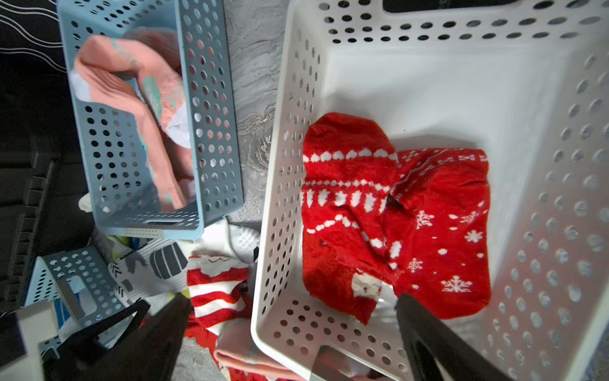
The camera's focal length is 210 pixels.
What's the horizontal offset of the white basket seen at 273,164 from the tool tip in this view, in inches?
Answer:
0.8 inches to the left
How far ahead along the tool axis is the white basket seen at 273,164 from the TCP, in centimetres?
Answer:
10.3 centimetres
